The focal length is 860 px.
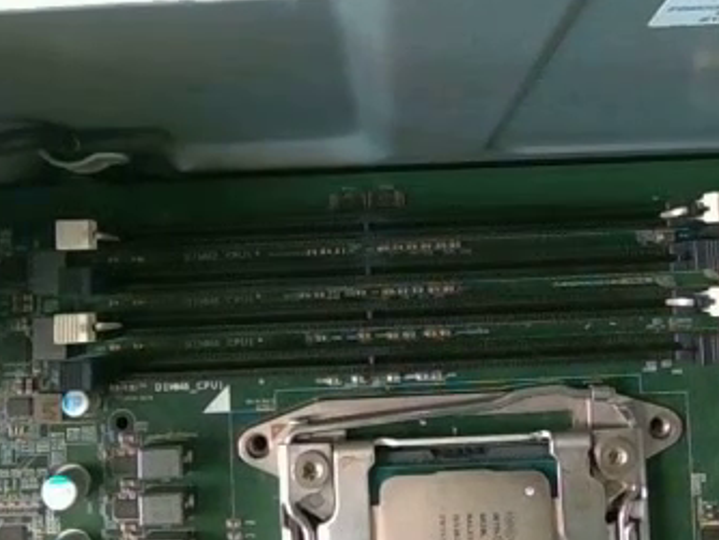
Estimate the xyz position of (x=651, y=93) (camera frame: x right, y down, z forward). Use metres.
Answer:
(0.049, -0.030, 0.141)

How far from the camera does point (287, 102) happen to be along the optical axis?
154 mm

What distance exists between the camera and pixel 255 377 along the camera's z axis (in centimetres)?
20.3

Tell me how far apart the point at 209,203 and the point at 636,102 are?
0.335ft

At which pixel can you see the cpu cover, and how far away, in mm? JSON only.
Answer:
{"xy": [629, 519], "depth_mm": 193}

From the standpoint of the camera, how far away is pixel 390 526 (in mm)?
194

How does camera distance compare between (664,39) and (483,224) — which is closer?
(664,39)

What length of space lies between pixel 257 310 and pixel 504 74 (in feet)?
0.314

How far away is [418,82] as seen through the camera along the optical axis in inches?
5.30

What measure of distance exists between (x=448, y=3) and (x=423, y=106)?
5.4 centimetres

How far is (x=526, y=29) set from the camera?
0.347ft

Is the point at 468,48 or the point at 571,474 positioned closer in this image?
the point at 468,48

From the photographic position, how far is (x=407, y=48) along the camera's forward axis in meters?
0.116

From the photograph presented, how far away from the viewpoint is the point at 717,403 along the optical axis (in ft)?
0.653

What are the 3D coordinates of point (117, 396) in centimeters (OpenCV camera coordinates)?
(-5.7, 3.0, 20.5)

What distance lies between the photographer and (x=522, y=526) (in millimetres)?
192
